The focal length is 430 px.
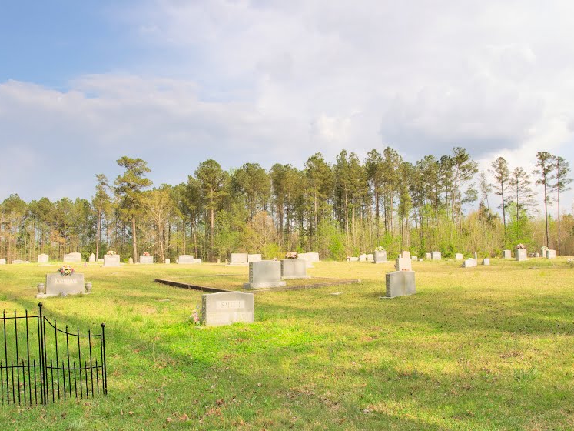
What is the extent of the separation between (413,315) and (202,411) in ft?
21.2

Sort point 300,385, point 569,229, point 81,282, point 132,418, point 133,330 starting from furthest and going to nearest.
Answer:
point 569,229 → point 81,282 → point 133,330 → point 300,385 → point 132,418

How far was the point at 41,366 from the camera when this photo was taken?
16.7 feet

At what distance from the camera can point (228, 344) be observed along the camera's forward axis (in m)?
7.62

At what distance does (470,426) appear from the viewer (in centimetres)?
409

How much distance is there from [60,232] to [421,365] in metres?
72.5

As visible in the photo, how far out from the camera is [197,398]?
5.02 metres

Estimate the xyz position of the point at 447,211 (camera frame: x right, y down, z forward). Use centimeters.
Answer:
(2115, -56, 5699)

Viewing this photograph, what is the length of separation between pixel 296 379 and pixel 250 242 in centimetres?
4396

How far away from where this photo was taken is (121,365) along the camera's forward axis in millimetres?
6375

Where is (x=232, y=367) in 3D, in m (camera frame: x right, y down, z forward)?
(-0.80, 2.23, 6.28)

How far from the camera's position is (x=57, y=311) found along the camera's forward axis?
36.2ft

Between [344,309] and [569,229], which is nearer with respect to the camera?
[344,309]

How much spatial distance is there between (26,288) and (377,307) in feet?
44.3

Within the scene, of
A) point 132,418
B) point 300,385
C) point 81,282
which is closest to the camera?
point 132,418

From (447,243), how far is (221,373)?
46.8 m

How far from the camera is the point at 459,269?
25706mm

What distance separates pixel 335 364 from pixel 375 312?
14.6 ft

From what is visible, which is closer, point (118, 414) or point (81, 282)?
point (118, 414)

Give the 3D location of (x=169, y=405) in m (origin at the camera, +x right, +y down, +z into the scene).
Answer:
(-1.33, 2.15, 4.83)

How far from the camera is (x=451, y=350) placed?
22.2 feet

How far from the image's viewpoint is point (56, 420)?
4.42 m

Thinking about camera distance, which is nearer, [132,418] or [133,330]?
[132,418]
